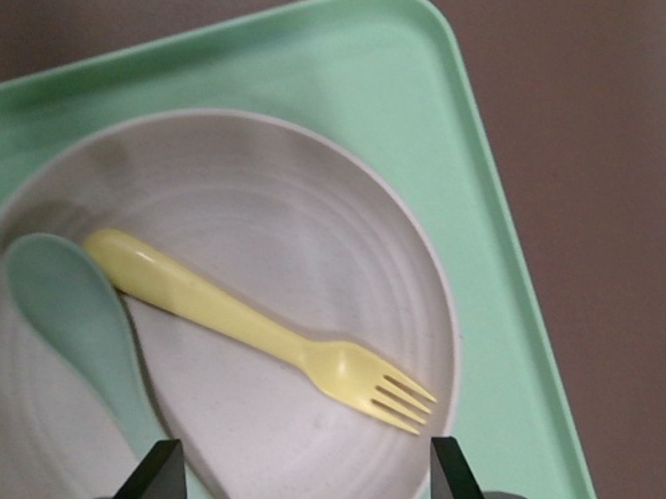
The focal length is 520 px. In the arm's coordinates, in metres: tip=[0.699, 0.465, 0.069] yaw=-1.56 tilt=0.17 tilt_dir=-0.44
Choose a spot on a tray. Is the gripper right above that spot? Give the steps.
Tray: at (357, 64)
Where the gripper would land: (307, 423)
Gap right in the image ≈ 0.025 m
Gap up in the image ≈ 0.161 m
Image right, in the arm's axes = (cos(yaw), sin(yaw)) = (cos(-1.56), sin(-1.56)) = (0.011, -1.000)
Image up, in the arm's axes = (-sin(yaw), cos(yaw)) = (1.000, 0.011)
Move = gap right × image right + gap up × image up = 0.025 × (0.011, -1.000) + 0.161 × (1.000, 0.011) = (0.161, -0.023) m
Target = tip + move = (0.699, 0.465) + (0.161, -0.023) = (0.860, 0.442) m
Distance to move = √(0.161² + (-0.023)²) = 0.163 m
Lined up (within 0.02 m)? 0.163 ≥ 0.02, so no
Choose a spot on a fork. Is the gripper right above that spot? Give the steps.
Fork: at (350, 372)
Where the gripper would land: (307, 423)
Gap right in the image ≈ 0.019 m
Gap up in the image ≈ 0.023 m
Image right, in the arm's axes = (cos(yaw), sin(yaw)) = (cos(-1.56), sin(-1.56)) = (0.011, -1.000)
Image up, in the arm's axes = (-sin(yaw), cos(yaw)) = (1.000, 0.011)
Move = gap right × image right + gap up × image up = 0.019 × (0.011, -1.000) + 0.023 × (1.000, 0.011) = (0.023, -0.019) m
Target = tip + move = (0.699, 0.465) + (0.023, -0.019) = (0.722, 0.446) m
Distance to move = √(0.023² + (-0.019)²) = 0.030 m
Lined up (within 0.02 m)? 0.030 ≥ 0.02, so no
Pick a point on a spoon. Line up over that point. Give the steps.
Spoon: at (63, 292)
Where the gripper would land: (307, 423)
Gap right in the image ≈ -0.093 m
Gap up in the image ≈ 0.057 m
Image right, in the arm's axes = (cos(yaw), sin(yaw)) = (cos(-1.56), sin(-1.56)) = (0.011, -1.000)
Image up, in the arm's axes = (-sin(yaw), cos(yaw)) = (1.000, 0.011)
Move = gap right × image right + gap up × image up = -0.093 × (0.011, -1.000) + 0.057 × (1.000, 0.011) = (0.056, 0.094) m
Target = tip + move = (0.699, 0.465) + (0.056, 0.094) = (0.755, 0.559) m
Distance to move = √(0.056² + 0.094²) = 0.109 m
Already lined up (within 0.02 m)? 0.109 ≥ 0.02, so no
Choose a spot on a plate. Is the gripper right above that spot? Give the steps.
Plate: at (252, 199)
Where the gripper would land: (307, 423)
Gap right in the image ≈ -0.022 m
Gap up in the image ≈ 0.096 m
Image right, in the arm's axes = (cos(yaw), sin(yaw)) = (cos(-1.56), sin(-1.56)) = (0.011, -1.000)
Image up, in the arm's axes = (-sin(yaw), cos(yaw)) = (1.000, 0.011)
Move = gap right × image right + gap up × image up = -0.022 × (0.011, -1.000) + 0.096 × (1.000, 0.011) = (0.096, 0.023) m
Target = tip + move = (0.699, 0.465) + (0.096, 0.023) = (0.795, 0.488) m
Distance to move = √(0.096² + 0.023²) = 0.099 m
Lined up (within 0.02 m)? 0.099 ≥ 0.02, so no
